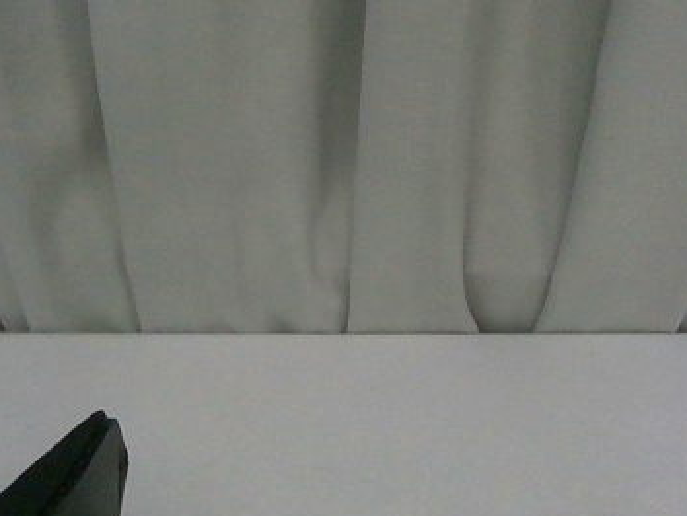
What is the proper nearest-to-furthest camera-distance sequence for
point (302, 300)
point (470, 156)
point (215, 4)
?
1. point (215, 4)
2. point (470, 156)
3. point (302, 300)

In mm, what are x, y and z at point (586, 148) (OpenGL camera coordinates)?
(135, 61, -429)

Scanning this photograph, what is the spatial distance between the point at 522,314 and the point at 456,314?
4.7 centimetres

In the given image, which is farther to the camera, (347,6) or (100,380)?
(100,380)

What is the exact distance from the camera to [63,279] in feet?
1.690

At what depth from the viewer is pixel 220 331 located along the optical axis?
534 mm

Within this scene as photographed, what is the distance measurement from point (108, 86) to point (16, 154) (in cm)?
8.1

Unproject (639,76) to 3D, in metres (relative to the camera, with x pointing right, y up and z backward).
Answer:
(0.152, 0.093, -0.397)

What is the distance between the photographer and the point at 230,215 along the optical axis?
0.465 meters

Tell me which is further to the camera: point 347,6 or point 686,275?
point 686,275

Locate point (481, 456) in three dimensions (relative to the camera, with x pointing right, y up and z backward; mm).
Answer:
(77, -111, -437)

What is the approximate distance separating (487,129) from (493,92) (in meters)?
0.023

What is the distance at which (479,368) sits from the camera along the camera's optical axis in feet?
1.639

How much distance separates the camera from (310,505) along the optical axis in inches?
16.12

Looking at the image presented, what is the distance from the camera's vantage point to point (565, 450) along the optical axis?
0.442m

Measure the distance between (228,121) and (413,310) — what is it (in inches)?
7.04

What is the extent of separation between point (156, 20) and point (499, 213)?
225 mm

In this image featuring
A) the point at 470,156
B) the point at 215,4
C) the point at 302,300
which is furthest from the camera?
the point at 302,300

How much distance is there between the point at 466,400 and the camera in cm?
47.6

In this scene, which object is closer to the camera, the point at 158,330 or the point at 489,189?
the point at 489,189

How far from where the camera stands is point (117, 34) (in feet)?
1.276

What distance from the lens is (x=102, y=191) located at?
18.67 inches

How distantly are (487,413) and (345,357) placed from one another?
101mm
